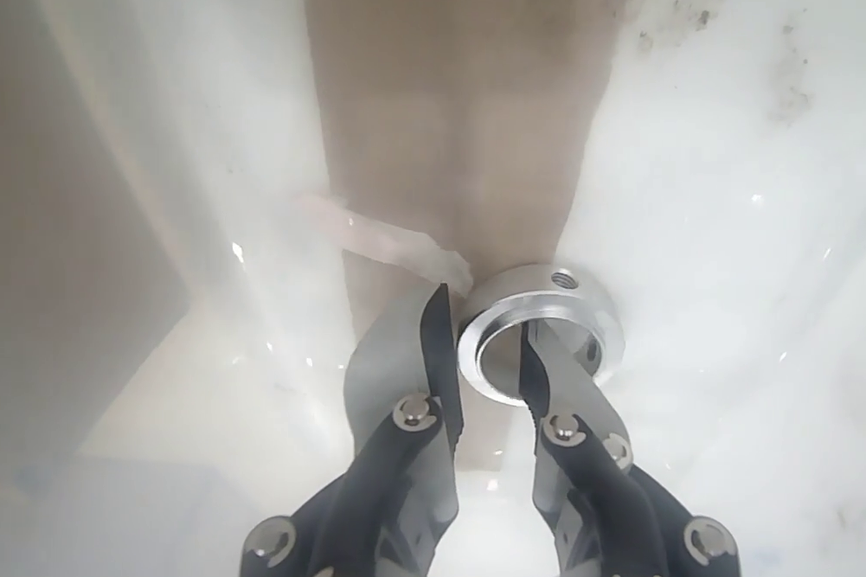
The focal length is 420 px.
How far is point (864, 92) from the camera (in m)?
0.084
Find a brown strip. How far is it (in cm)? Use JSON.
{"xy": [465, 2], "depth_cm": 7.9}
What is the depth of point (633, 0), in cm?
7.7
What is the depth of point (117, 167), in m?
0.103
